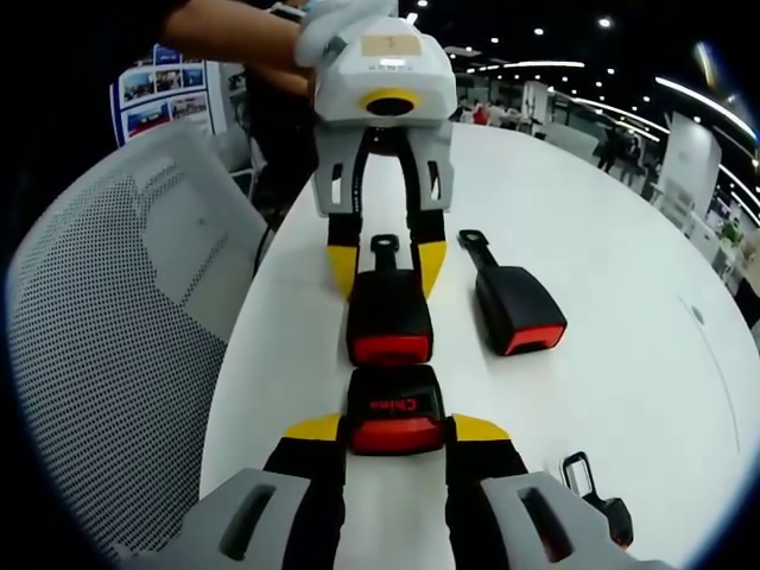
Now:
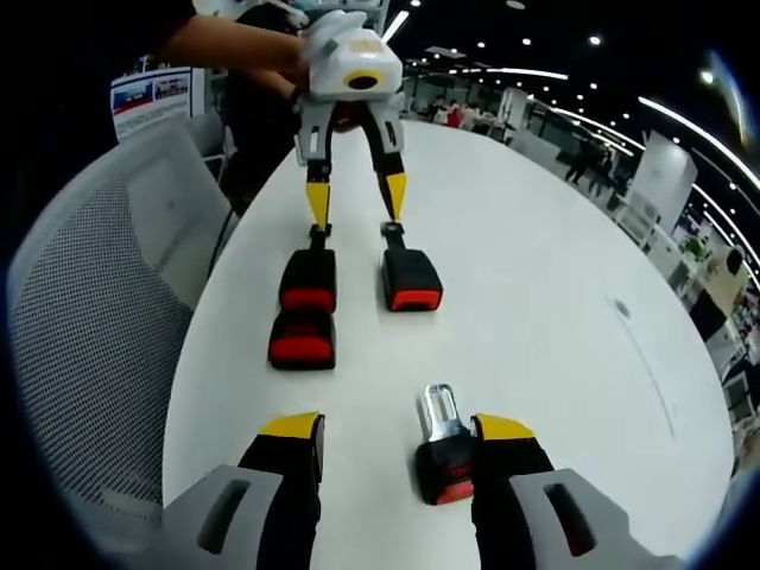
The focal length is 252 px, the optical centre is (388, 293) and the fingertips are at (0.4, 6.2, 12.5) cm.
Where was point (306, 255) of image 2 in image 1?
[375, 281]
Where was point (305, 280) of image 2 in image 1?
[382, 321]
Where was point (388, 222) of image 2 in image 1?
[465, 230]
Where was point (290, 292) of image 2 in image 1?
[363, 340]
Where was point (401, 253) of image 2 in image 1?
[499, 273]
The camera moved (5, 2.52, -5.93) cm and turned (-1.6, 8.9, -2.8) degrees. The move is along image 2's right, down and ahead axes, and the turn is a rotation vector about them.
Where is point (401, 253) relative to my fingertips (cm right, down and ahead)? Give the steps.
In image 1: (499, 273)
Lens distortion: too large to triangulate
Depth by eye ≈ 25.9 cm
Right of the camera = (x − centre x) × depth / focal length = (401 − 388) × 25.9 / 252 = 1.3 cm
Down from the camera = (y − centre y) × depth / focal length = (253 − 293) × 25.9 / 252 = -4.1 cm
Offset = (right, down, depth) − fingertips = (1.3, -4.1, 25.9) − (0.4, 6.2, 12.5) = (0.9, -10.3, 13.4) cm
Between the fingers? no
